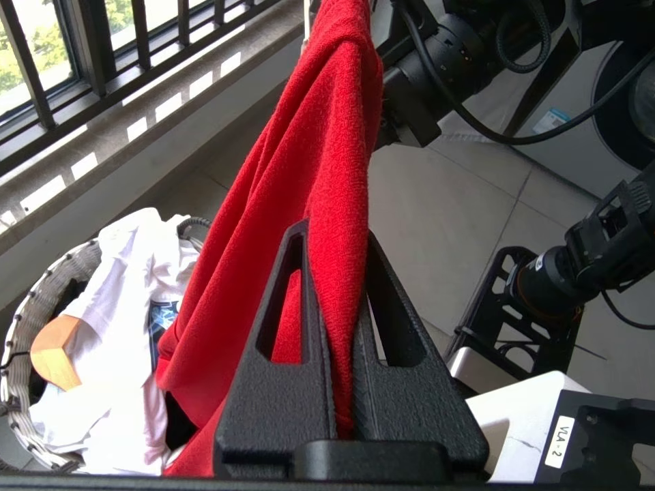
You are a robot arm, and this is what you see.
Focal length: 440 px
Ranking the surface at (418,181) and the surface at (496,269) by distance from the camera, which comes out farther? the surface at (418,181)
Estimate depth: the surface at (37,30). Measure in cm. around 77.8cm
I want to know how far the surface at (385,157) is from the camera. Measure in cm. around 153.0cm
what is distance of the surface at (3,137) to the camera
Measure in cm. around 77.7cm
